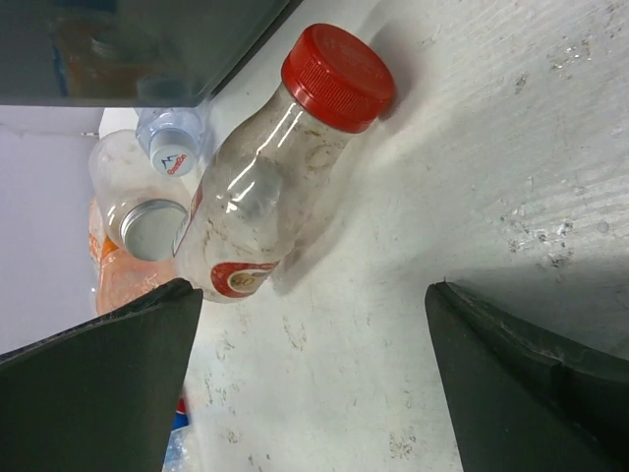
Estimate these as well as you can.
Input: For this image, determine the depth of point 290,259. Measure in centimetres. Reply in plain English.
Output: The distance between the lens and point 290,259 is 24.2 centimetres.
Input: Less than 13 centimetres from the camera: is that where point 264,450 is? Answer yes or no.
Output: no
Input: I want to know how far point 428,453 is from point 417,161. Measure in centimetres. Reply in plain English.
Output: Measured point to point, point 428,453 and point 417,161 are 11.2 centimetres apart.
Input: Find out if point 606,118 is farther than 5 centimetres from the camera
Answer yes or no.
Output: yes
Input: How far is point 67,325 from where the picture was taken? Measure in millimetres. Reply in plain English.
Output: From the lens, point 67,325 is about 733 millimetres away.
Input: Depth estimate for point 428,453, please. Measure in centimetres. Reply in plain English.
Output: The camera is separated from point 428,453 by 16.3 centimetres.
